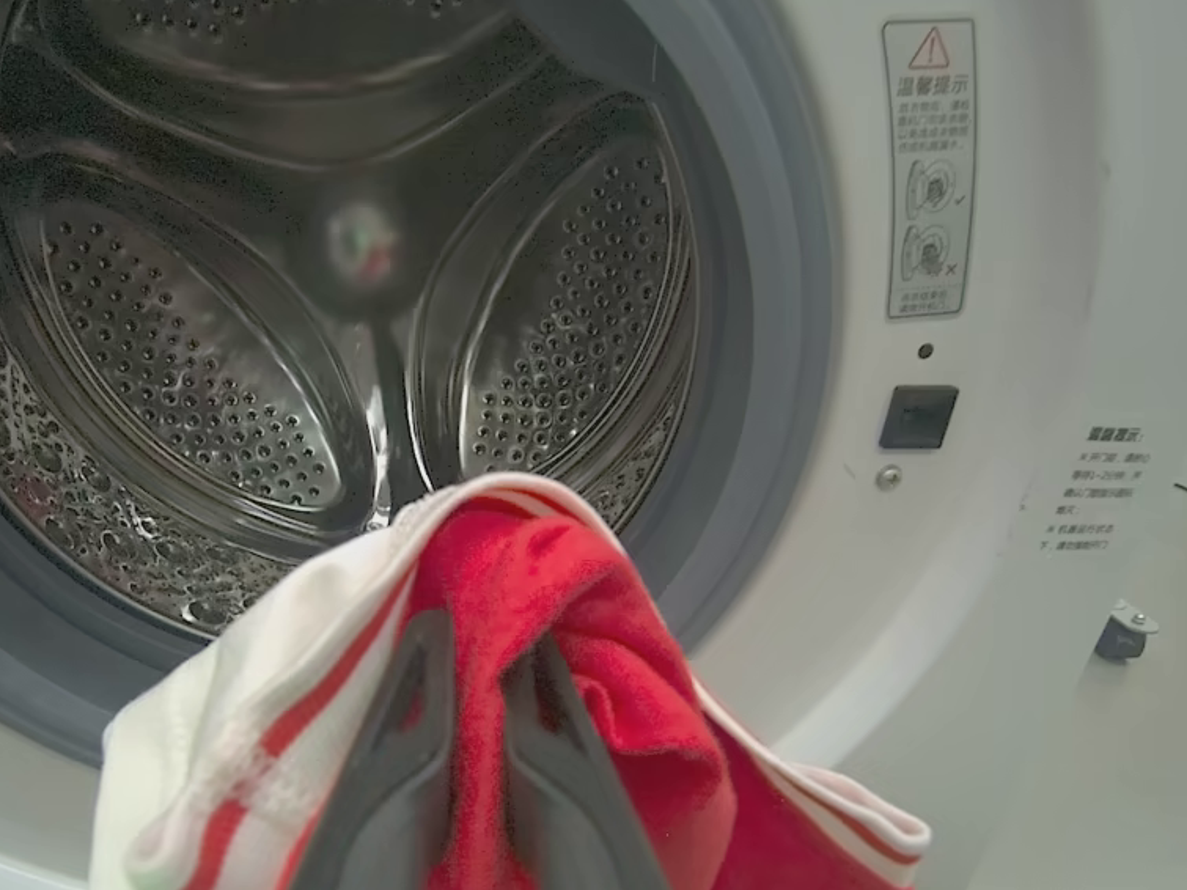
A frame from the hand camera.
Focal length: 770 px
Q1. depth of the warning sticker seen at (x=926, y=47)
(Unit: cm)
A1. roughly 19.0 centimetres

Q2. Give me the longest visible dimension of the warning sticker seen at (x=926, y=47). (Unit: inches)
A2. roughly 3.0 inches

